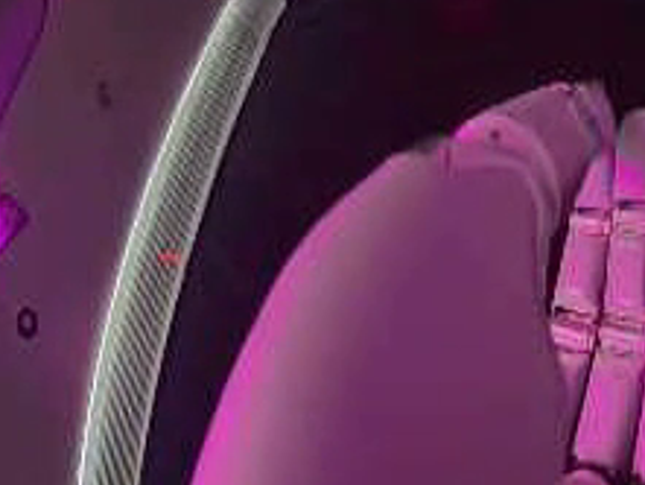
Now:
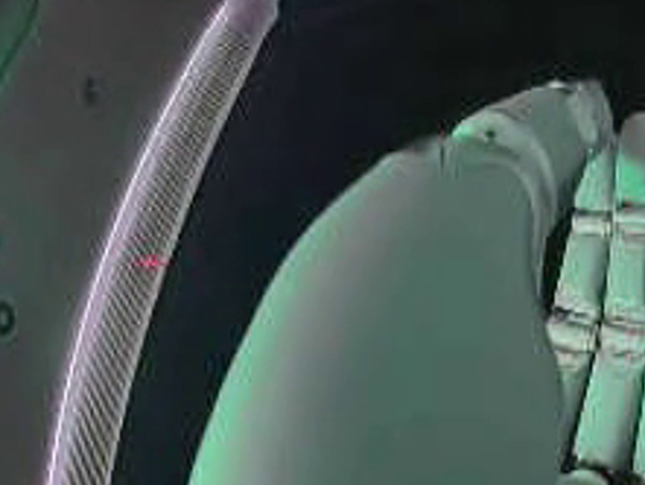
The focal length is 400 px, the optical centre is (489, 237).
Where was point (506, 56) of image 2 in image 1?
[514, 24]
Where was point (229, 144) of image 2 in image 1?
[242, 136]
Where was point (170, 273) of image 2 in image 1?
[193, 263]
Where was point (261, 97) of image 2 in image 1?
[272, 87]
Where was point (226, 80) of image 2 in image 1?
[236, 74]
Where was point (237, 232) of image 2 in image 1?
[256, 219]
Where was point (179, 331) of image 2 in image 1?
[202, 322]
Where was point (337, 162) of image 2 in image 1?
[351, 141]
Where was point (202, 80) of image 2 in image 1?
[213, 75]
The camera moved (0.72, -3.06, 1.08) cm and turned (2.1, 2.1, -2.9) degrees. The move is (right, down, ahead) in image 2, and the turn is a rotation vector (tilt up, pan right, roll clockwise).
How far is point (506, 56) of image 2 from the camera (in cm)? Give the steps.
Same point in image 1: (514, 24)
Lens distortion: too large to triangulate
Depth ≈ 95.0 cm
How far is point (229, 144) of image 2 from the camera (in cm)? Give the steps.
Same point in image 1: (242, 136)
Lens distortion: too large to triangulate
Depth ≈ 137.4 cm
